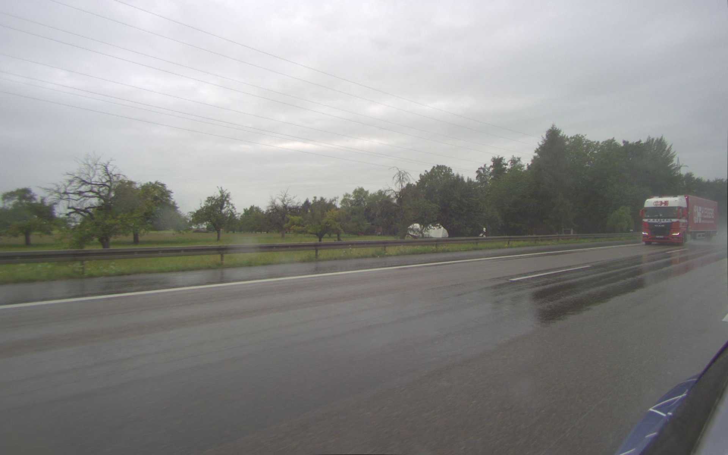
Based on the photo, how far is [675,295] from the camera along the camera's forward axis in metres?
7.94

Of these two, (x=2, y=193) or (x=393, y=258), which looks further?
(x=2, y=193)

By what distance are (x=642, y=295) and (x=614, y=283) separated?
1743 millimetres

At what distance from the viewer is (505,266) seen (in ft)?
43.3

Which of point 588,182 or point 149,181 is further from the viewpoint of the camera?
point 588,182

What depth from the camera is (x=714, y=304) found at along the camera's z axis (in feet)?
22.9

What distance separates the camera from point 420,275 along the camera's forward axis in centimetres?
1070

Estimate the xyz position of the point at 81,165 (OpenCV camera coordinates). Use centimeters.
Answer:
(-1749, -351, 2374)

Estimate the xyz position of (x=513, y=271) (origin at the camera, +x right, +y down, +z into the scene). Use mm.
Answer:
(4846, 1454, 11836)

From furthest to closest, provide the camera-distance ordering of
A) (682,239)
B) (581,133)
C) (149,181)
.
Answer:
(581,133) → (149,181) → (682,239)

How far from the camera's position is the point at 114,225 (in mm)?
25237

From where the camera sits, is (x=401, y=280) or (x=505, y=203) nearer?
(x=401, y=280)

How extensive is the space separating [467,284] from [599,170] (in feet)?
203

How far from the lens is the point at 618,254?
61.7ft

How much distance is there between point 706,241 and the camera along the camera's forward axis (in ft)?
102

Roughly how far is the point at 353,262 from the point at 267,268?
3.62m

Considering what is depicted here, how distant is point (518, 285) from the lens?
9.03 m

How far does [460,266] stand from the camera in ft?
42.3

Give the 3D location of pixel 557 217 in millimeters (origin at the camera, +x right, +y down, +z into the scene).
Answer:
(27502, -795, 52292)

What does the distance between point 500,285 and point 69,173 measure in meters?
27.0

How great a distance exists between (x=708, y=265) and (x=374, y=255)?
12.7 metres

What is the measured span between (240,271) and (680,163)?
95031 mm

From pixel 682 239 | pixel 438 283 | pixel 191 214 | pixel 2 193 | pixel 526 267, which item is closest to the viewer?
pixel 438 283
